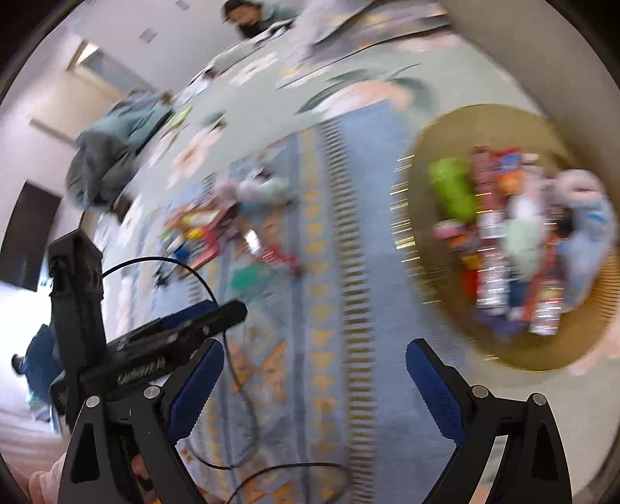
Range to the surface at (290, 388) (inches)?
10.4 in
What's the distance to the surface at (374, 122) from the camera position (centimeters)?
29.1 cm
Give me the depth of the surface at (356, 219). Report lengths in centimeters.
27.4 cm
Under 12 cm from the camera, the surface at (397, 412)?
Nope
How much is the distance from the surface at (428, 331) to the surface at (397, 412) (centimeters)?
8.8 cm
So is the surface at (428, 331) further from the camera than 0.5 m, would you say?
Nope
